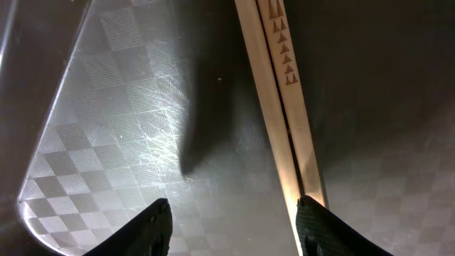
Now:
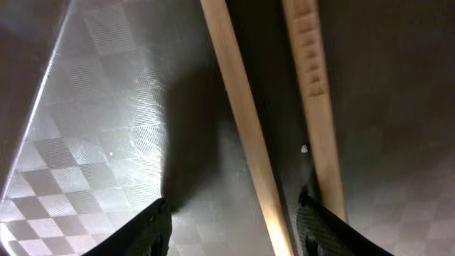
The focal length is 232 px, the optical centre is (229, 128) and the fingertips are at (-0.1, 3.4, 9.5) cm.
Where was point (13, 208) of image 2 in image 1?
[35, 187]
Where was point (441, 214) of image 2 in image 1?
[410, 189]
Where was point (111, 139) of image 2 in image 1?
[122, 123]
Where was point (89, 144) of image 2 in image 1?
[102, 128]
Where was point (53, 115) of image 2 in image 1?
[72, 103]
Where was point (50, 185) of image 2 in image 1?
[68, 166]
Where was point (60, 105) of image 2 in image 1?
[79, 94]
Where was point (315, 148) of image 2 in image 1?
[293, 131]
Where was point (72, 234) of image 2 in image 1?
[86, 211]
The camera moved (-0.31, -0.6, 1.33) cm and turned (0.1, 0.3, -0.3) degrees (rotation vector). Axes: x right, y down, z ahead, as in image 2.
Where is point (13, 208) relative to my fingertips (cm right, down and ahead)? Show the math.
In image 1: (35, 187)
Lens distortion: small
Without the rotation = (35, 187) rotated by (-0.1, -0.3, 0.3) degrees = (33, 187)
Disparity in y = 187 - 208 = -21 px
Pixels from centre = 187 - 128 = 59 px
Depth = (focal length * move down - pixels from centre * move ahead) / disparity = (232 * (-0.6) - 59 * 1.33) / (-21) = (-139.2 - 78.47) / (-21) = -217.67 / (-21) = 10.4 cm
Right of the camera = (x - centre x) * depth / focal length = (13 - 229) * 10.4 / 232 = -9.7 cm
Down from the camera = (y - centre y) * depth / focal length = (208 - 128) * 10.4 / 232 = 3.6 cm
Offset = (right, down, depth) - fingertips = (-9.7, 3.6, 10.4) - (-0.1, 3.4, 9.5) = (-9.6, 0.2, 0.9) cm
Between the fingers? no
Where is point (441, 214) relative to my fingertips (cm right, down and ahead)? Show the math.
In image 1: (410, 189)
Lens distortion: small
Without the rotation = (410, 189) rotated by (-0.1, -0.3, 0.3) degrees = (408, 190)
Disparity in x = 408 - 441 = -33 px
Pixels from centre = 408 - 229 = 179 px
Depth = (focal length * move right - pixels from centre * move ahead) / disparity = (232 * (-0.31) - 179 * 1.33) / (-33) = (-71.92 - 238.07) / (-33) = -309.99 / (-33) = 9.4 cm
Right of the camera = (x - centre x) * depth / focal length = (441 - 229) * 9.4 / 232 = 8.6 cm
Down from the camera = (y - centre y) * depth / focal length = (214 - 128) * 9.4 / 232 = 3.5 cm
Offset = (right, down, depth) - fingertips = (8.6, 3.5, 9.4) - (-0.1, 3.4, 9.5) = (8.7, 0.1, -0.1) cm
Between the fingers? no
